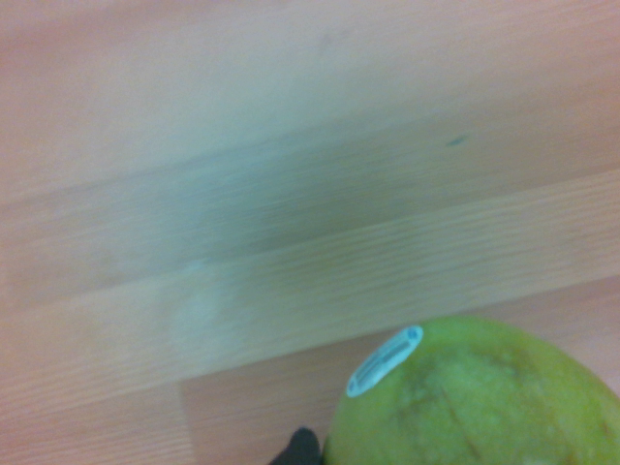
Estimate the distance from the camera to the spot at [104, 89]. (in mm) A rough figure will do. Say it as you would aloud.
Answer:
two hundred three millimetres
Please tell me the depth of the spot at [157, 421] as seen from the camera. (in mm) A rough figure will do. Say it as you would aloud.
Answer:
two hundred twenty-two millimetres
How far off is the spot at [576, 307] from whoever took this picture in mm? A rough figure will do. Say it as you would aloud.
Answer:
two hundred twenty millimetres
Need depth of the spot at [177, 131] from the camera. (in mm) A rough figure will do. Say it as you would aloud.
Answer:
two hundred five millimetres
